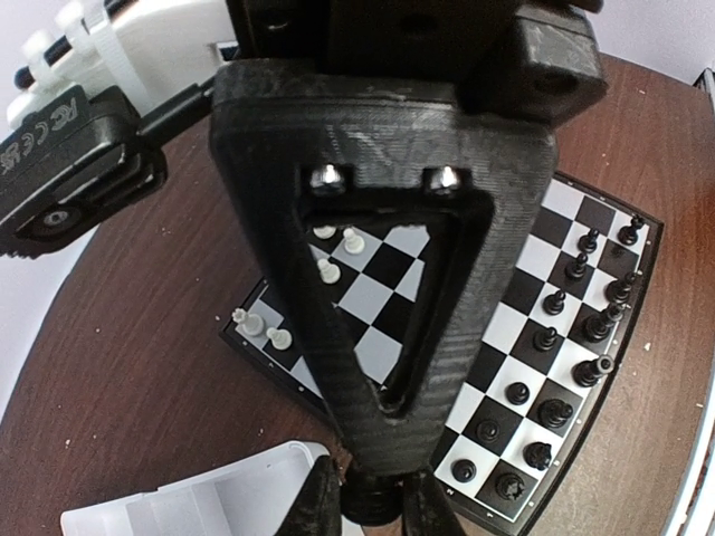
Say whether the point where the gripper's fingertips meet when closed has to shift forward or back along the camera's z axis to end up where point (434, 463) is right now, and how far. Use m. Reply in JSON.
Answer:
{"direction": "forward", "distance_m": 0.131}

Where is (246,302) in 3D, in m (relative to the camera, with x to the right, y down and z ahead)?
(-0.103, 0.020, 0.308)

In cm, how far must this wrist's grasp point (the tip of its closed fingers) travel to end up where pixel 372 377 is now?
16.6

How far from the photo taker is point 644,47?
0.340 meters

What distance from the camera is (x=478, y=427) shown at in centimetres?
22.4

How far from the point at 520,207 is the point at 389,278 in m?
0.223

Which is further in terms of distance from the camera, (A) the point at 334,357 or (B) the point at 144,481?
(B) the point at 144,481

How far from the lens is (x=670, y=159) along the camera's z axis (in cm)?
29.2

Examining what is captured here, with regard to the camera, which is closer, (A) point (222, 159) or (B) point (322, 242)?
(A) point (222, 159)

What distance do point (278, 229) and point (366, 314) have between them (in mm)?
222

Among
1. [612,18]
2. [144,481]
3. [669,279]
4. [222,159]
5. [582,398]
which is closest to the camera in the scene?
[222,159]

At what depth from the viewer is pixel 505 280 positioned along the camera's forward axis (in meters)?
0.069

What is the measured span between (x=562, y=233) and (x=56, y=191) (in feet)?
1.004

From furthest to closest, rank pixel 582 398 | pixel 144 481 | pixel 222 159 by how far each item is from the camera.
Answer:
pixel 144 481 > pixel 582 398 > pixel 222 159

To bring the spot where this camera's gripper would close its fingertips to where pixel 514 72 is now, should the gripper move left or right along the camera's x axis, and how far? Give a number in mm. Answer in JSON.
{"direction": "right", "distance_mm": 21}

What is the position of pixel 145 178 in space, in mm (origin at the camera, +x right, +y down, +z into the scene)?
(-55, -25, 80)

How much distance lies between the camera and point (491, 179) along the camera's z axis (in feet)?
0.202

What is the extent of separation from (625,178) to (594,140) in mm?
54

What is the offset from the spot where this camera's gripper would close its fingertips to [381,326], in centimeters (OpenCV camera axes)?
(0.9, -1.8, 17.9)

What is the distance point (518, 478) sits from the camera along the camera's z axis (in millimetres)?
203

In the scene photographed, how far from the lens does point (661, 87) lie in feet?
1.099

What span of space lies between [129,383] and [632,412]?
17.62 inches

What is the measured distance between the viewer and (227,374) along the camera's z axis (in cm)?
30.0

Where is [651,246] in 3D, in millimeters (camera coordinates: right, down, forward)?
(234, -27, 248)

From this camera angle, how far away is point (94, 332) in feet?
1.174

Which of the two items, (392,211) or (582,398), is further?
(582,398)

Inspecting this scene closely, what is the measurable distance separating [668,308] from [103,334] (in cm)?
56.0
